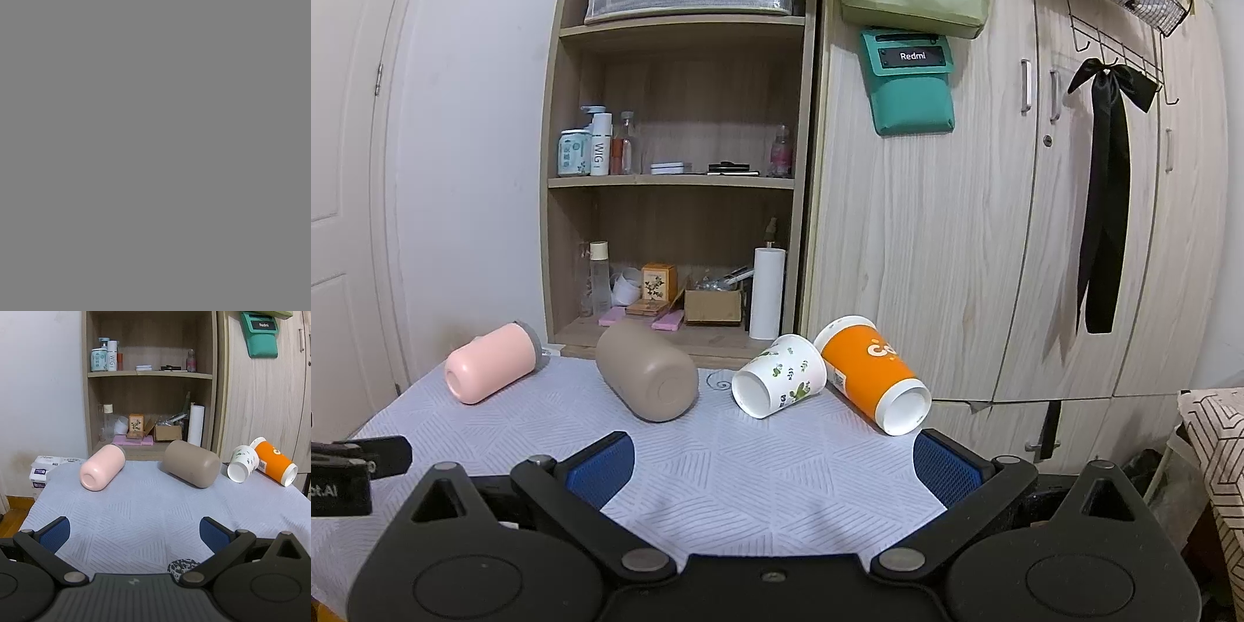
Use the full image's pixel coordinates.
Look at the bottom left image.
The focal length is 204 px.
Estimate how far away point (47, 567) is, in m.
0.064
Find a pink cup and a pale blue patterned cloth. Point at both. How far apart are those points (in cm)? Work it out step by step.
Pink cup: pixel (102, 471), depth ≈ 36.7 cm
Pale blue patterned cloth: pixel (143, 510), depth ≈ 33.6 cm
Gap in the image plane ≈ 9.8 cm
Depth gap = 36.7 - 33.6 = 3.1 cm
Distance = √(gap in the image plane² + depth gap²) = √(9.8² + 3.1²) = 10.3 cm
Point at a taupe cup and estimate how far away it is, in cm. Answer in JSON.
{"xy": [191, 463], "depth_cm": 37.8}
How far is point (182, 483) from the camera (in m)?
0.412
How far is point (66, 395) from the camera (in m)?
1.038
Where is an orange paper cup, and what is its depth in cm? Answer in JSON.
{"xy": [274, 461], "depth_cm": 40.4}
